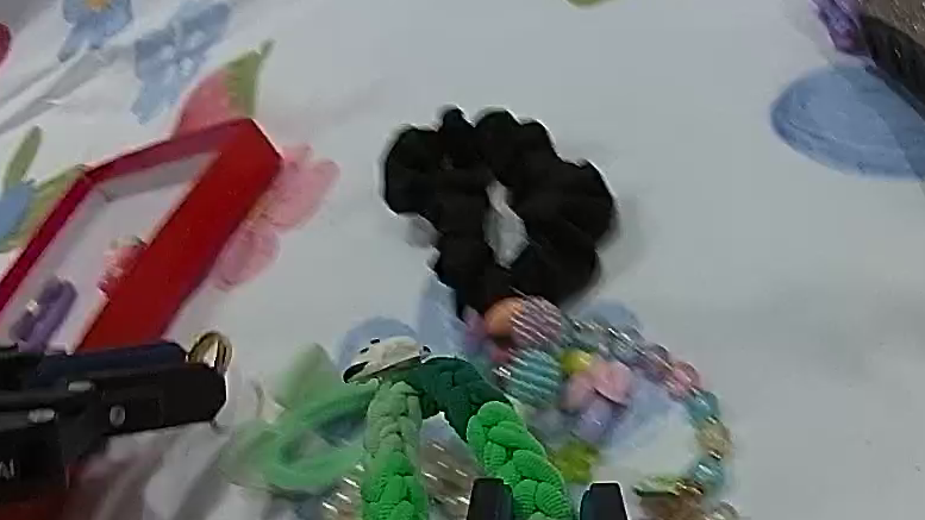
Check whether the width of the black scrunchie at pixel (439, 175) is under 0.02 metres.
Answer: No.
